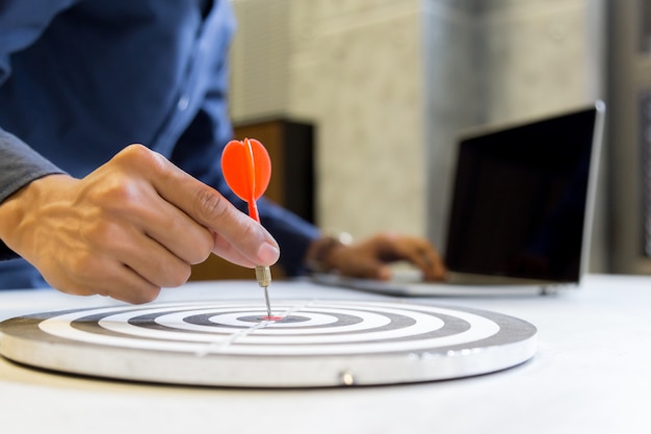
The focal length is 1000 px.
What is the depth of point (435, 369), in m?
0.535
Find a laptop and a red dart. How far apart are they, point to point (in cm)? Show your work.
Laptop: at (514, 209), depth ≈ 100.2 cm
Red dart: at (249, 188), depth ≈ 64.2 cm
Offset across the image ≈ 23.9 cm
Depth offset = 100.2 - 64.2 = 36.0 cm
Total distance = √(offset across the image² + depth offset²) = √(23.9² + 36.0²) = 43.2 cm
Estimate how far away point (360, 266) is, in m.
1.109
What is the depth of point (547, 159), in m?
0.950
